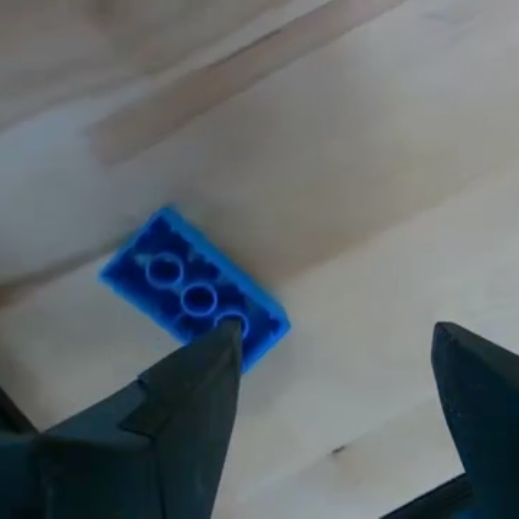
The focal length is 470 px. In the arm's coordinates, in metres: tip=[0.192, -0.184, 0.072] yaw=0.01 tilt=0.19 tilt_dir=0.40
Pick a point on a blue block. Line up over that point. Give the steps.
Blue block: pixel (175, 276)
Going straight down, the gripper lands at: (289, 253)
Offset right in the picture ≈ -0.044 m
Offset up in the picture ≈ -0.002 m
Picture right, in the arm's axes = (cos(yaw), sin(yaw)) = (cos(0.01), sin(0.01)) = (1.000, 0.010)
Picture up, in the arm's axes = (-sin(yaw), cos(yaw)) = (-0.010, 1.000)
Move = offset right * picture right + offset up * picture up = -0.044 * (1.000, 0.010) + (-0.002) * (-0.010, 1.000) = (-0.044, -0.002) m
Target = tip + move = (0.192, -0.184) + (-0.044, -0.002) = (0.148, -0.186) m
Distance to move = sqrt((-0.044)^2 + (-0.002)^2) = 0.044 m
Lined up already (within 0.02 m)? 0.044 >= 0.02, so no
